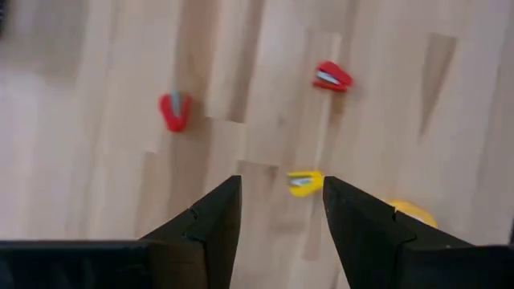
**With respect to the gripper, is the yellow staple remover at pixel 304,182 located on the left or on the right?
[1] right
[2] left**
1

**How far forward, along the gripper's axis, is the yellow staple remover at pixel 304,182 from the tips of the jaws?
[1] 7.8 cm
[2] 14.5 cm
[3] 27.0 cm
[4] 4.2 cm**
2

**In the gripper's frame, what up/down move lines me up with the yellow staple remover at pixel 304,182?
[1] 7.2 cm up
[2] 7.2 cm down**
2

